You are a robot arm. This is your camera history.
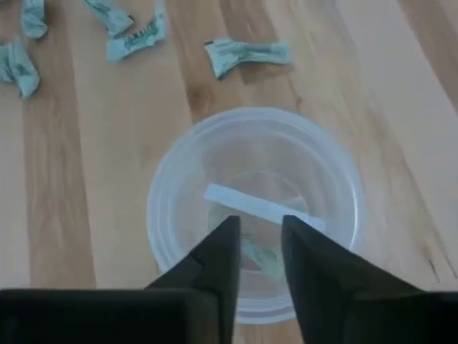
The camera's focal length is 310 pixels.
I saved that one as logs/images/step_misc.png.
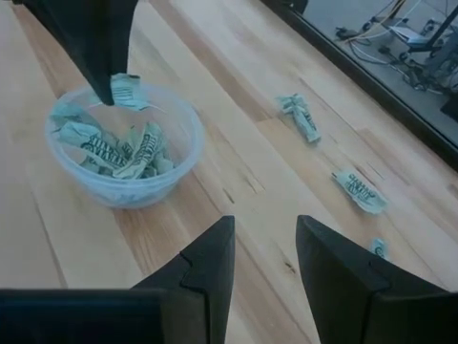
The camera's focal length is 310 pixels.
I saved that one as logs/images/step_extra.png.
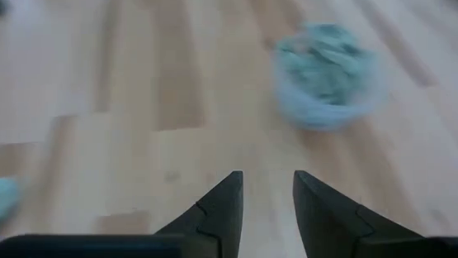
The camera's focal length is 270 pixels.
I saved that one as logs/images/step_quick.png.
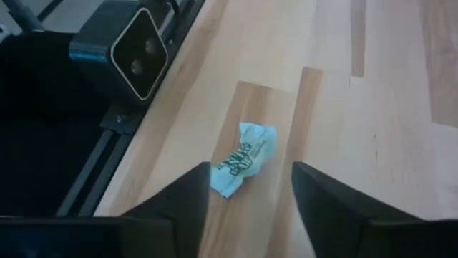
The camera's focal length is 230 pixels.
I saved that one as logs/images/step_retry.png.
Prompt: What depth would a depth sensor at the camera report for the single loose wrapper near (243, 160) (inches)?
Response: About 5.1 inches

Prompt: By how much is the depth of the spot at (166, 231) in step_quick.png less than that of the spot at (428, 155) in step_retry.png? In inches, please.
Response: 3.1 inches

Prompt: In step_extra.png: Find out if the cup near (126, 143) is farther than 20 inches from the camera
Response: Nope

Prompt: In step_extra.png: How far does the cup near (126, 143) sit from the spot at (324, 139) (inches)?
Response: About 9.0 inches

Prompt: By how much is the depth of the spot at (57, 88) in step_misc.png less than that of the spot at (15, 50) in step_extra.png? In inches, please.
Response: 2.7 inches

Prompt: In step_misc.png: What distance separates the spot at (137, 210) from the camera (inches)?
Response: About 8.5 inches

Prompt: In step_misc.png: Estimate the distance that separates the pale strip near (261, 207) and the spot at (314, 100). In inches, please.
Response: About 3.4 inches

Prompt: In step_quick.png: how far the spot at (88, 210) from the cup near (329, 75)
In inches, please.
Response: About 8.7 inches

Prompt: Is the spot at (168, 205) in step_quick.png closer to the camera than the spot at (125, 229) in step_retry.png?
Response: Nope

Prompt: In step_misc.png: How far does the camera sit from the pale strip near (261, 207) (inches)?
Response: About 8.0 inches

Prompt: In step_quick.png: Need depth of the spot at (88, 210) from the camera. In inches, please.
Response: About 8.1 inches

